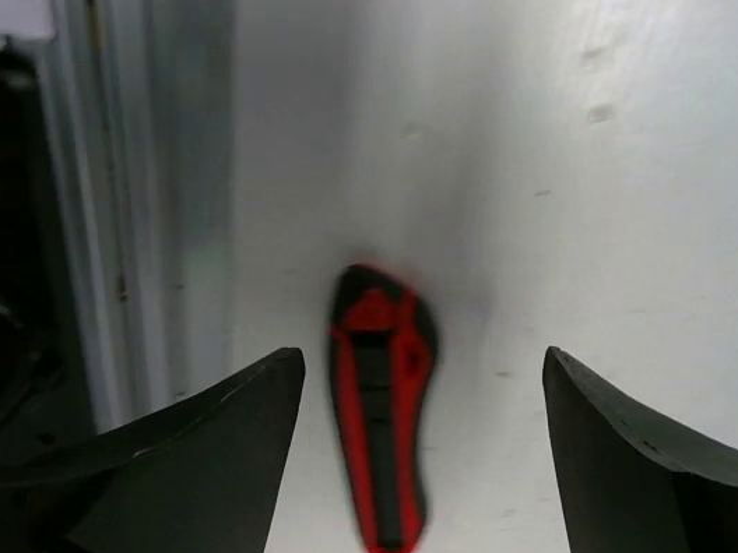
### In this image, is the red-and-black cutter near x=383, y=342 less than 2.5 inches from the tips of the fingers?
Yes

